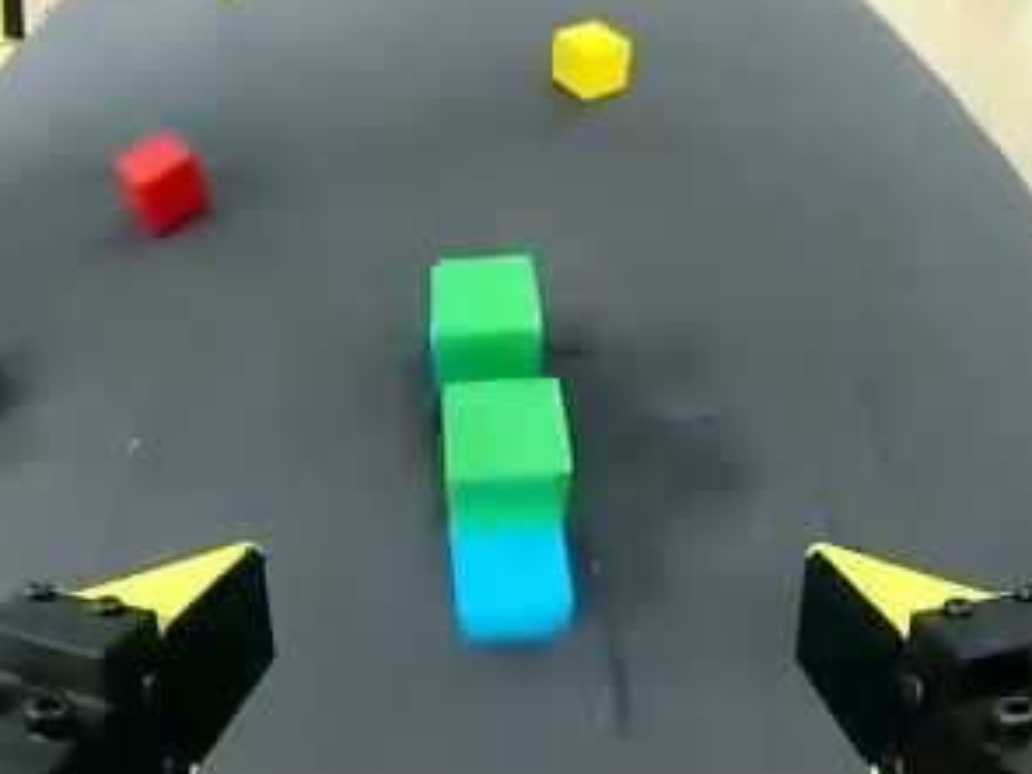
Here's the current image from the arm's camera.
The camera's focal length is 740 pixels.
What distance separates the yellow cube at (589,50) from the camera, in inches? About 14.9 in
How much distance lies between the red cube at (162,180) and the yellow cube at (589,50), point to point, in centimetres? About 22.5 cm
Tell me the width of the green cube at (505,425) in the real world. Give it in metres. About 0.030 m
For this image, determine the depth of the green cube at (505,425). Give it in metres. About 0.181 m
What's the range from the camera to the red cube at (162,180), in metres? About 0.290 m
